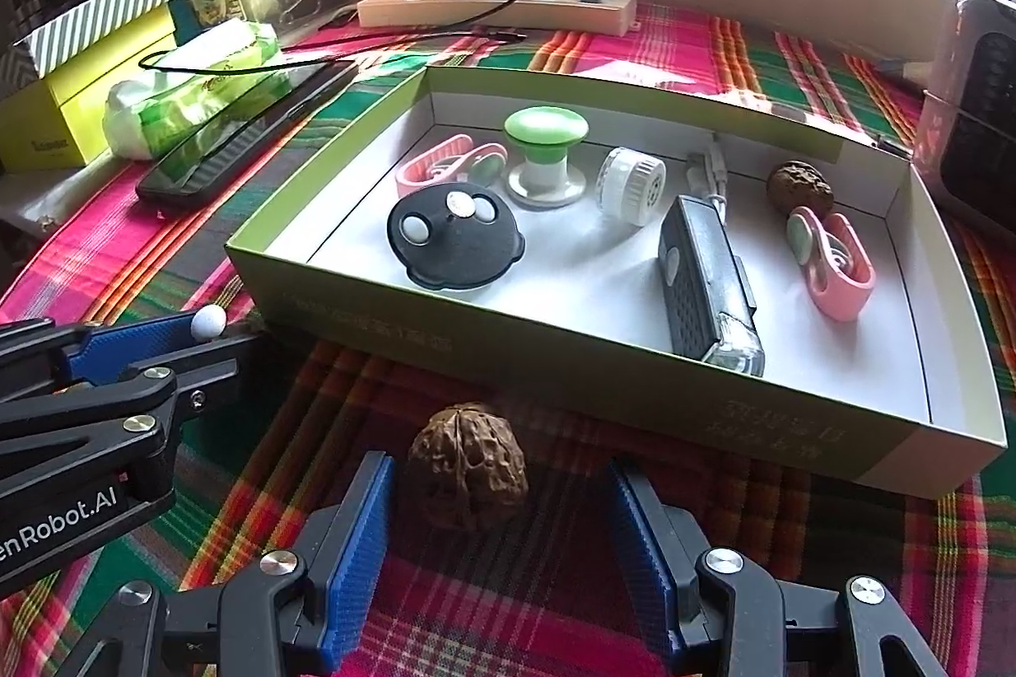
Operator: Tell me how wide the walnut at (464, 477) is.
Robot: 2.6 centimeters
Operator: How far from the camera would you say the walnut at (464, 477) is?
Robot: 10.3 centimeters
